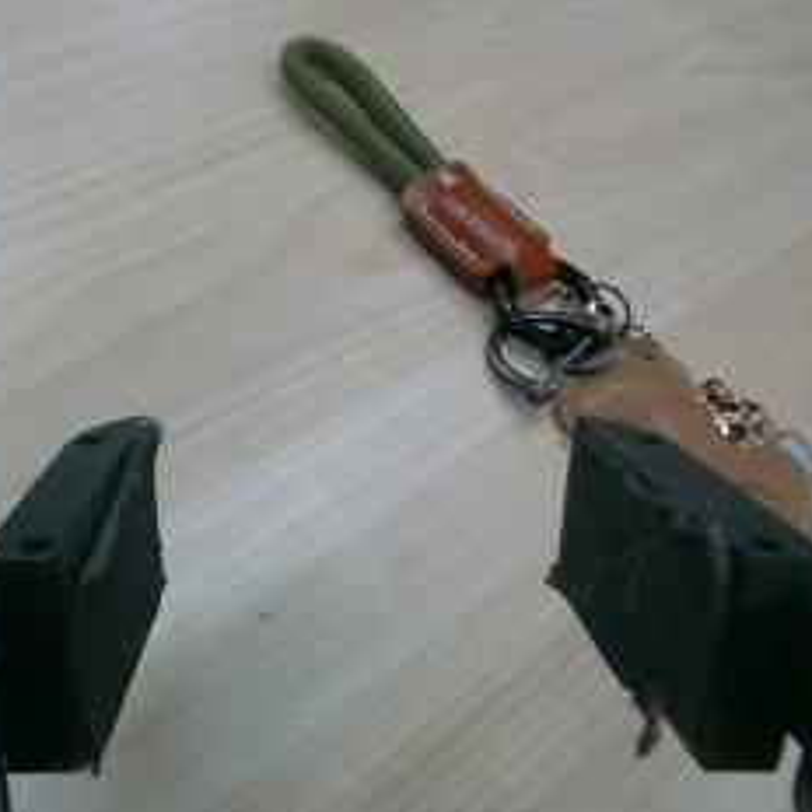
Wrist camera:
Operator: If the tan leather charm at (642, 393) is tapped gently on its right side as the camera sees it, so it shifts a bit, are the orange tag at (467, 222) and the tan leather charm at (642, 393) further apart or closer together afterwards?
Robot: closer together
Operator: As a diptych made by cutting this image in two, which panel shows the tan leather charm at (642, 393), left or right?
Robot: right
